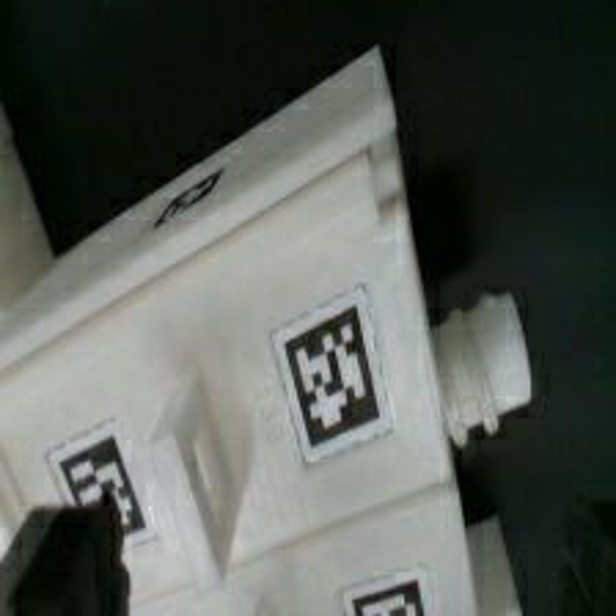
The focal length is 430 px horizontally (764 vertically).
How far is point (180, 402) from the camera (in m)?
0.107
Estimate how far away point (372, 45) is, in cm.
14.6
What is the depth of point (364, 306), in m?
0.106
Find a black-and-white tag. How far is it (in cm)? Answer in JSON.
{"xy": [328, 358], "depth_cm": 11.1}
